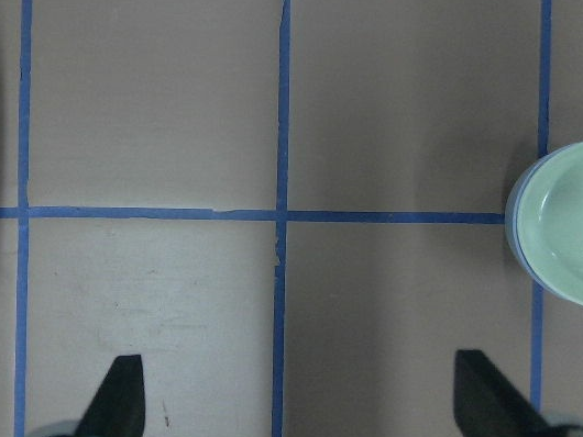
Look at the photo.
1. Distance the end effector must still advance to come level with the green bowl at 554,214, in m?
0.31 m forward.
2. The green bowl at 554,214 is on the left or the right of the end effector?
That's right.
